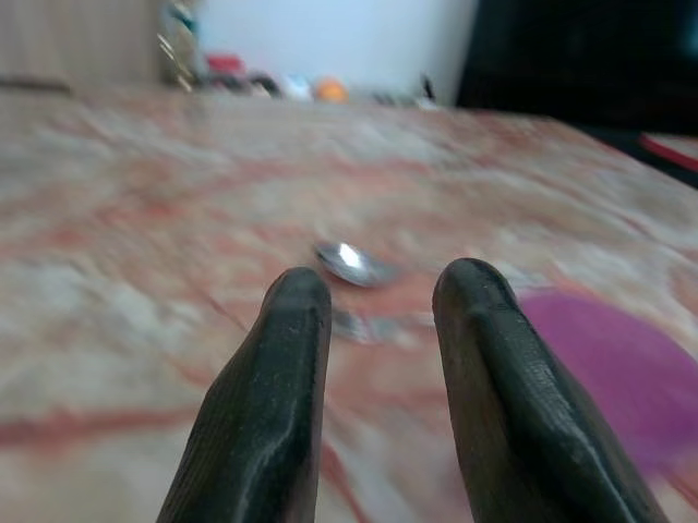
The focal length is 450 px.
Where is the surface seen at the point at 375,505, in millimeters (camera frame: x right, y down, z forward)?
(9, 100, 181)

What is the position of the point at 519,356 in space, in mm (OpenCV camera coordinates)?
(24, 14, 65)

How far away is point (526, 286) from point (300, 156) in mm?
315

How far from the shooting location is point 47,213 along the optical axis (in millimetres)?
361

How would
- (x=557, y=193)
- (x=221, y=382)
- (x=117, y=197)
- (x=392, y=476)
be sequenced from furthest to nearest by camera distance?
(x=557, y=193), (x=117, y=197), (x=392, y=476), (x=221, y=382)

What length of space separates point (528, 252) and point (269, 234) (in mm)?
218

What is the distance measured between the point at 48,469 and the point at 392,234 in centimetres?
27.7

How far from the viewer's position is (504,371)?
64mm

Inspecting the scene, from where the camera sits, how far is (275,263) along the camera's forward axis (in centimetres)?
32.6

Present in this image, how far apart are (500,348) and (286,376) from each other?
3.2 cm

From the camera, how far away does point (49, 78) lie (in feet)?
2.623

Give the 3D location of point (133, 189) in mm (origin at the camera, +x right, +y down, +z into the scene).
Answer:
(-207, -68, 414)

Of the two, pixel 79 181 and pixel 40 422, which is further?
pixel 79 181

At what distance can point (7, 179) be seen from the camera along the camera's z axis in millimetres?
409

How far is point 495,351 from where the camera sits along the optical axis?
67 mm

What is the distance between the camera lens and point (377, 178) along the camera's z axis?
0.495 meters

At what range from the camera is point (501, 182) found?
0.524m

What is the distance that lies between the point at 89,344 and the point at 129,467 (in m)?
0.086

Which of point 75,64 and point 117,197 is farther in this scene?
point 75,64

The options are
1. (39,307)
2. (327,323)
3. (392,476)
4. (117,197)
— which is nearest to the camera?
(327,323)

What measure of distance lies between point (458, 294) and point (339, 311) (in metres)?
0.198

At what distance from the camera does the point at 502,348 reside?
0.067 meters

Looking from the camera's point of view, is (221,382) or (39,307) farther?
(39,307)
